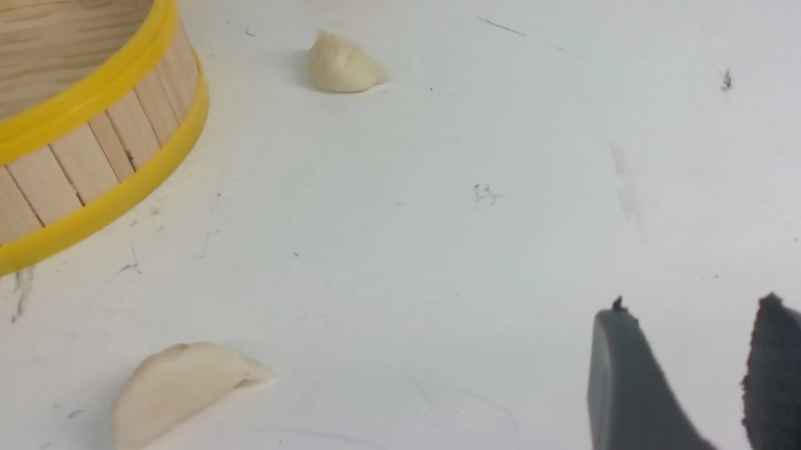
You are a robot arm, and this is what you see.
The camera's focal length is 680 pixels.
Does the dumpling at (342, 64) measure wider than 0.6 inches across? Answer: yes
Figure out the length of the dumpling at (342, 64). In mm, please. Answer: 47 millimeters
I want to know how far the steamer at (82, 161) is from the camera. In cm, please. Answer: 30.2 centimeters
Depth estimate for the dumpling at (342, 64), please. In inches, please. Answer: 14.9 inches
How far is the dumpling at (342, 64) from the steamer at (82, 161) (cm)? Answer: 14.2 centimeters
